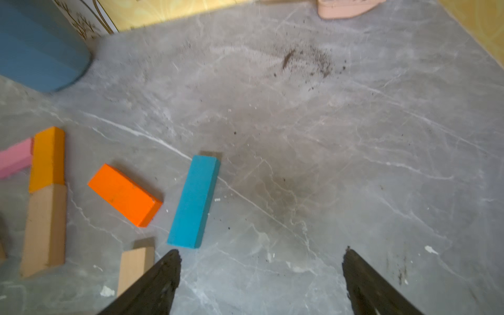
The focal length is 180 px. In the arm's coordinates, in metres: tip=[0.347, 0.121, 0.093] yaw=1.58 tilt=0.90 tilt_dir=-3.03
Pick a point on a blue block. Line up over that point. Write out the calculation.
Blue block: pixel (189, 221)
Where the gripper would land: (269, 254)
Error right in the picture: about -0.079 m
Error up in the picture: about 0.027 m
Picture right, in the arm's axes = (cos(yaw), sin(yaw)) = (cos(1.58), sin(1.58)) = (-0.009, 1.000)
Picture up, in the arm's axes = (-sin(yaw), cos(yaw)) = (-1.000, -0.009)
Move = error right * picture right + error up * picture up = -0.079 * (-0.009, 1.000) + 0.027 * (-1.000, -0.009) = (-0.026, -0.079) m
New position = tip + move = (0.347, 0.121) + (-0.026, -0.079) = (0.321, 0.042) m
Length of the move = sqrt((-0.026)^2 + (-0.079)^2) = 0.083 m
Lined up to begin with (within 0.02 m)? 0.083 >= 0.02, so no
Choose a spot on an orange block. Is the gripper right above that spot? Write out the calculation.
Orange block: pixel (121, 193)
Where the gripper would land: (269, 254)
Error right in the picture: about -0.164 m
Error up in the picture: about 0.056 m
Picture right, in the arm's axes = (cos(yaw), sin(yaw)) = (cos(1.58), sin(1.58)) = (-0.009, 1.000)
Picture up, in the arm's axes = (-sin(yaw), cos(yaw)) = (-1.000, -0.009)
Move = error right * picture right + error up * picture up = -0.164 * (-0.009, 1.000) + 0.056 * (-1.000, -0.009) = (-0.055, -0.165) m
New position = tip + move = (0.347, 0.121) + (-0.055, -0.165) = (0.292, -0.044) m
Length of the move = sqrt((-0.055)^2 + (-0.165)^2) = 0.174 m
Lined up (within 0.02 m)? 0.174 >= 0.02, so no
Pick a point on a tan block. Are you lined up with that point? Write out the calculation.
Tan block: pixel (51, 243)
Where the gripper would land: (269, 254)
Error right in the picture: about -0.229 m
Error up in the picture: about 0.007 m
Picture right, in the arm's axes = (cos(yaw), sin(yaw)) = (cos(1.58), sin(1.58)) = (-0.009, 1.000)
Picture up, in the arm's axes = (-sin(yaw), cos(yaw)) = (-1.000, -0.009)
Move = error right * picture right + error up * picture up = -0.229 * (-0.009, 1.000) + 0.007 * (-1.000, -0.009) = (-0.005, -0.229) m
New position = tip + move = (0.347, 0.121) + (-0.005, -0.229) = (0.342, -0.108) m
Length of the move = sqrt((-0.005)^2 + (-0.229)^2) = 0.229 m
Lined up (within 0.02 m)? 0.229 >= 0.02, so no
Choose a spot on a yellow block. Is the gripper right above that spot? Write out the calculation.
Yellow block: pixel (48, 163)
Where the gripper would land: (269, 254)
Error right in the picture: about -0.275 m
Error up in the picture: about 0.092 m
Picture right, in the arm's axes = (cos(yaw), sin(yaw)) = (cos(1.58), sin(1.58)) = (-0.009, 1.000)
Picture up, in the arm's axes = (-sin(yaw), cos(yaw)) = (-1.000, -0.009)
Move = error right * picture right + error up * picture up = -0.275 * (-0.009, 1.000) + 0.092 * (-1.000, -0.009) = (-0.090, -0.276) m
New position = tip + move = (0.347, 0.121) + (-0.090, -0.276) = (0.257, -0.155) m
Length of the move = sqrt((-0.090)^2 + (-0.276)^2) = 0.290 m
Lined up (within 0.02 m)? 0.290 >= 0.02, so no
